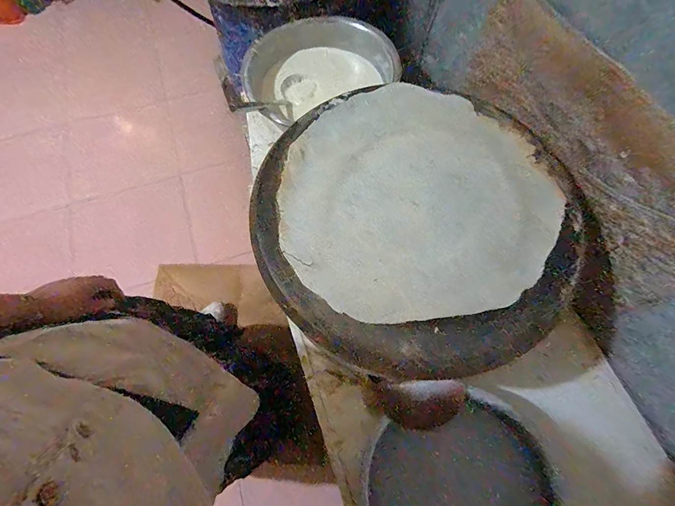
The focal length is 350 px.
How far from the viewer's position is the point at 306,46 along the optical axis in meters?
0.963

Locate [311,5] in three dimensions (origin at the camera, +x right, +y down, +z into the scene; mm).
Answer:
(-67, -643, 914)

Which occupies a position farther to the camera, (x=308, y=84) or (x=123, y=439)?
(x=308, y=84)

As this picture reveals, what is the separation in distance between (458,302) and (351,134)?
34.6cm

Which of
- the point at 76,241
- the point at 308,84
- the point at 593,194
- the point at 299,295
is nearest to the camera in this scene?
the point at 299,295

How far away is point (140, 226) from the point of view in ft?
4.724

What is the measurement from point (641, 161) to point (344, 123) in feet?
1.608

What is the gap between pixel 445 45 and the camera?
0.895 meters

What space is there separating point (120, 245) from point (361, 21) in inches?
48.54

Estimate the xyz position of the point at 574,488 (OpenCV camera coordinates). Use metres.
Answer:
(0.430, 0.426, 0.639)

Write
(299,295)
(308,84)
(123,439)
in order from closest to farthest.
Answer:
(123,439)
(299,295)
(308,84)

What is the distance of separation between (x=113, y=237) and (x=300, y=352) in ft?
3.707

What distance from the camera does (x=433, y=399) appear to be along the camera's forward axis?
2.194 ft

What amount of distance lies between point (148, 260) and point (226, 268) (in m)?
0.370

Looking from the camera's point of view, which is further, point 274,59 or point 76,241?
point 76,241

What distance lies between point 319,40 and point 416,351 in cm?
87.5

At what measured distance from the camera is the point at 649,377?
0.632m

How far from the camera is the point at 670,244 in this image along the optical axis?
1.837 feet

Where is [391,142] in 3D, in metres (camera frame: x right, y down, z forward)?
(0.097, -0.195, 0.626)

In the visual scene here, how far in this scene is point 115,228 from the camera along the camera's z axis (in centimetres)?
144.0

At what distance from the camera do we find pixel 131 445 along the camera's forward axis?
30.3 cm

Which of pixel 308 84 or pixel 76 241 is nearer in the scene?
pixel 308 84

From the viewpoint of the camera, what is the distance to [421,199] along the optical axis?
0.586m
